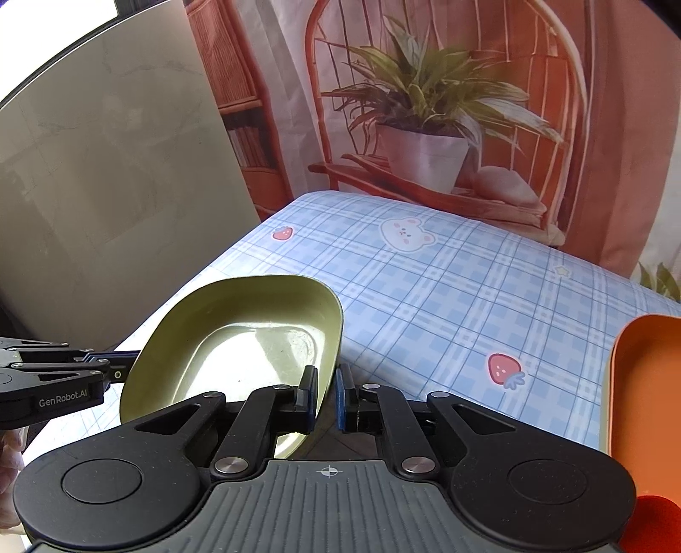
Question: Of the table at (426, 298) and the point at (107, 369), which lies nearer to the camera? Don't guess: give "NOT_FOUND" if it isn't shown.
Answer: point at (107, 369)

